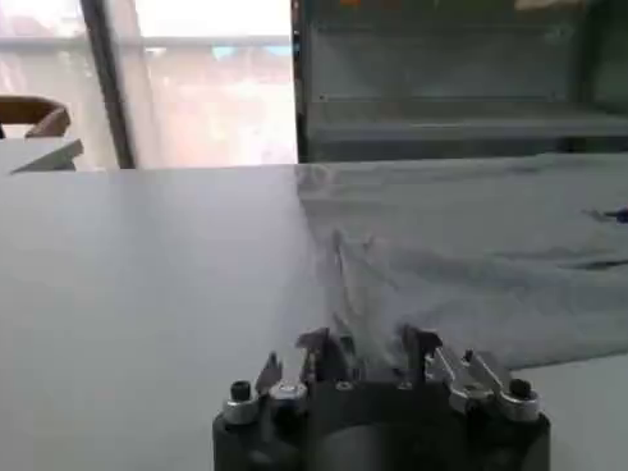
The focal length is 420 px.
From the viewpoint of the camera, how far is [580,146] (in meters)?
1.338

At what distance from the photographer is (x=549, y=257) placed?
0.296 metres

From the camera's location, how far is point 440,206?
390mm

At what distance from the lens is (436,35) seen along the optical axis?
1.305 meters

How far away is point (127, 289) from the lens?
0.933 feet

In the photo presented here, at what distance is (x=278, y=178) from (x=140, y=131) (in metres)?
1.361

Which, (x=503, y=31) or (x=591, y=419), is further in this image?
(x=503, y=31)

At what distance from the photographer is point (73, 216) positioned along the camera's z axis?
0.403m

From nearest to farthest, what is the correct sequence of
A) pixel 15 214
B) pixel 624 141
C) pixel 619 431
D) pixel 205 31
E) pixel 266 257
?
pixel 619 431 < pixel 266 257 < pixel 15 214 < pixel 624 141 < pixel 205 31

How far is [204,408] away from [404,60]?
1.354m

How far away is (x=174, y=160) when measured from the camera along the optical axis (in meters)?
1.701

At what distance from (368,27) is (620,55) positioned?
738 millimetres

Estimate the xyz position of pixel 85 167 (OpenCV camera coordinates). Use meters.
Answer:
(-0.903, -0.270, 1.728)

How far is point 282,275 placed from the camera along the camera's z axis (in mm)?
294

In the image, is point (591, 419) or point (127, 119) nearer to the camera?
point (591, 419)

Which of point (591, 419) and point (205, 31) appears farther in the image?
point (205, 31)

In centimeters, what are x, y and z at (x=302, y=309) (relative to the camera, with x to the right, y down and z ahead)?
(-0.7, 4.5, 25.6)

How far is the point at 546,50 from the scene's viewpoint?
132.3 centimetres

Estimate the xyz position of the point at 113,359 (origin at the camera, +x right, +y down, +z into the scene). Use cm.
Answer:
(-10.4, 6.4, 22.4)

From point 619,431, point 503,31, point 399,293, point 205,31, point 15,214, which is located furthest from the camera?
point 205,31

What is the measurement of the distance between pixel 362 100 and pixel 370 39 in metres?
0.184

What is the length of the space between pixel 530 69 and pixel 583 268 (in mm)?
1318

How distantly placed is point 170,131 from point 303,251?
148.9 cm
